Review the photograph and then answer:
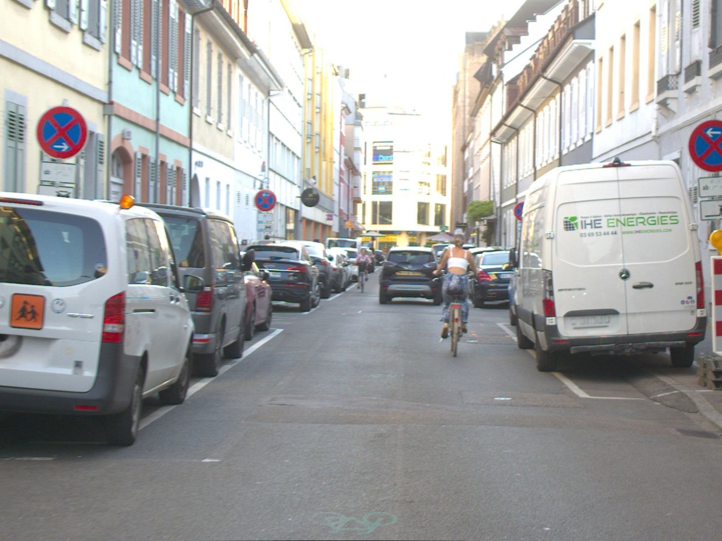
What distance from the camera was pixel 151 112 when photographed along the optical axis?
33090mm

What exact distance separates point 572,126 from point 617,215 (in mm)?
41820

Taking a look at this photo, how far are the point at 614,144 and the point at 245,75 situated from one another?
12628 mm

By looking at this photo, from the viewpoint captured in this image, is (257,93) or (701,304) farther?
(257,93)

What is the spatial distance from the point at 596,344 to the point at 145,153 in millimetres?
16384

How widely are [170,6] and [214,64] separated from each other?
26.7ft

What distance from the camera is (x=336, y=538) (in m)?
8.45

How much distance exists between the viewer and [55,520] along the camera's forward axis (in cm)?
892

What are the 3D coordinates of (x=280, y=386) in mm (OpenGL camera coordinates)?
(-925, -1319, -17723)

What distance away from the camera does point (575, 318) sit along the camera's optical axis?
1851 cm

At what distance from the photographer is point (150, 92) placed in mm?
33119

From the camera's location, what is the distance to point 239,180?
49.6m

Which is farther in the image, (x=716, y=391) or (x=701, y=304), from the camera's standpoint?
(x=701, y=304)

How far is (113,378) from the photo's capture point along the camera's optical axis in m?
11.0

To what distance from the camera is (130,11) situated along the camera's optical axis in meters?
30.5

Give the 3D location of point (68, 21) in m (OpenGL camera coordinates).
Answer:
(-4.77, 4.05, -25.17)

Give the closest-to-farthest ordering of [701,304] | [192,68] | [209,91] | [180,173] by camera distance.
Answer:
1. [701,304]
2. [180,173]
3. [192,68]
4. [209,91]

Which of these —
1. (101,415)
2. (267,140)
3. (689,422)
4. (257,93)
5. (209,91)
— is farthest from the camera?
(267,140)

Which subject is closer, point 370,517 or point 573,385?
point 370,517

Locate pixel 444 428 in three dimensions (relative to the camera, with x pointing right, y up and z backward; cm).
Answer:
(75, -140, -1380)

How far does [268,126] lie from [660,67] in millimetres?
24576

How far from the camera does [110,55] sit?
2875 centimetres

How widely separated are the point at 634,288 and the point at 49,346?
9162 millimetres
